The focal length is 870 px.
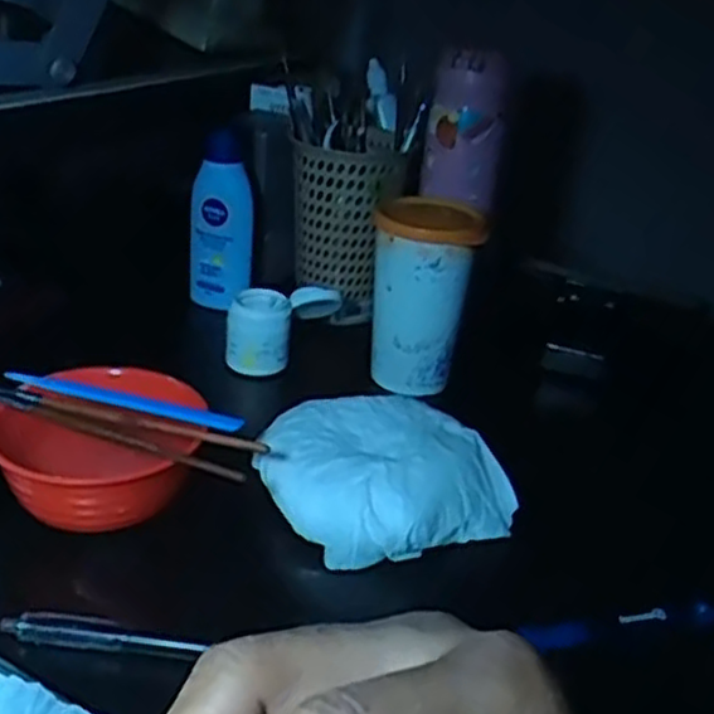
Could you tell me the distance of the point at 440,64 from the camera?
2.126 feet

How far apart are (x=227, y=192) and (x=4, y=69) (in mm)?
181

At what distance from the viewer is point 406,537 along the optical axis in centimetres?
44.0

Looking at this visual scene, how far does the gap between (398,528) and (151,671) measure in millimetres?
132

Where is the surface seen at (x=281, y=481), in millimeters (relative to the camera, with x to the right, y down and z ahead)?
(-40, 66, 465)

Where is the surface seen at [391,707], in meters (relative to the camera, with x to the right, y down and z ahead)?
(0.006, 0.061, 0.156)

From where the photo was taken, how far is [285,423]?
500mm

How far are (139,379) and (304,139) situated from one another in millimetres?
255

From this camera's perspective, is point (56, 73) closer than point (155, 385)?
No

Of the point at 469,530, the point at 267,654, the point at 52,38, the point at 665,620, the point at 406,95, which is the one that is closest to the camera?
the point at 267,654

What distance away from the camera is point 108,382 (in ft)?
1.586

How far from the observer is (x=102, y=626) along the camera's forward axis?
385mm

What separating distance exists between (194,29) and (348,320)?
28.8 cm

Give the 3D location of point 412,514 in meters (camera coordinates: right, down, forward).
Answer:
(0.028, 0.078, 0.437)

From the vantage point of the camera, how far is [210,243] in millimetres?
685

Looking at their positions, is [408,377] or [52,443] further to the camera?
[408,377]

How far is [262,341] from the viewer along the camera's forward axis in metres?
0.600

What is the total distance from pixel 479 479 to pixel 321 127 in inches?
13.90

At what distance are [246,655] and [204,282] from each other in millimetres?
549

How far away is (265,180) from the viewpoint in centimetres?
71.2

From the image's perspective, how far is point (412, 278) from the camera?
1.859ft

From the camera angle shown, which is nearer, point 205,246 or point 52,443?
point 52,443

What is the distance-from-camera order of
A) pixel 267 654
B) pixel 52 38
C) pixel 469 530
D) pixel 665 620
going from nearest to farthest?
pixel 267 654 < pixel 665 620 < pixel 469 530 < pixel 52 38
